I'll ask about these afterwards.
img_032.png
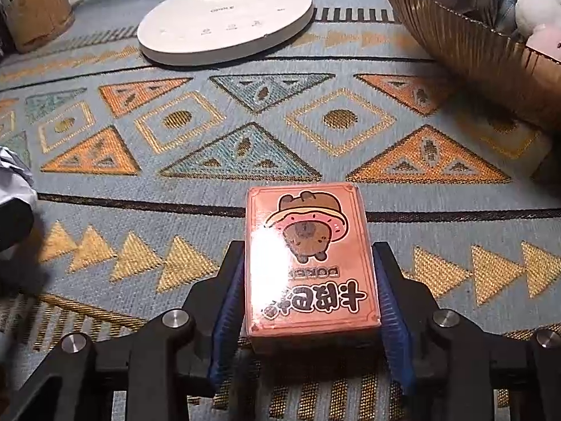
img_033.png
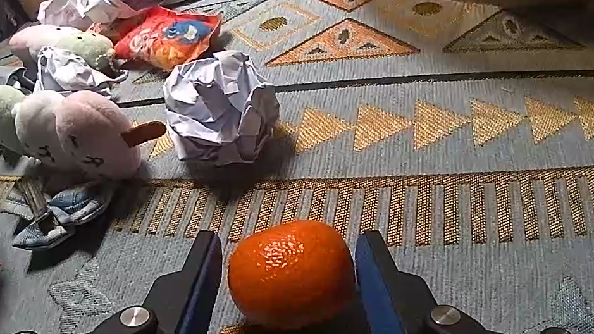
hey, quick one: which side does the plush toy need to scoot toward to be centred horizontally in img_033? right
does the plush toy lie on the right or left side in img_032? right
